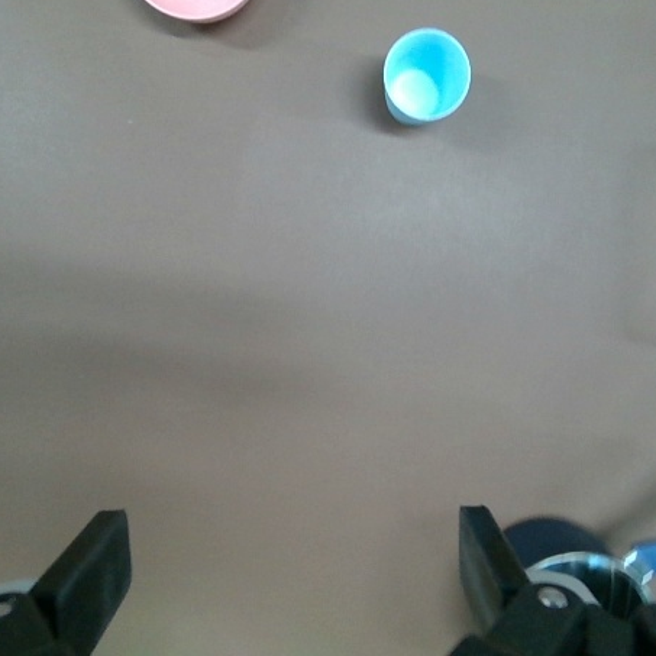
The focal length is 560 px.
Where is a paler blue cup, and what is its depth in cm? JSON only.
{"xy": [427, 70], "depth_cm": 54.3}
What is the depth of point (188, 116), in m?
0.575
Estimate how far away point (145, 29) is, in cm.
56.3
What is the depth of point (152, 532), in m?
0.633
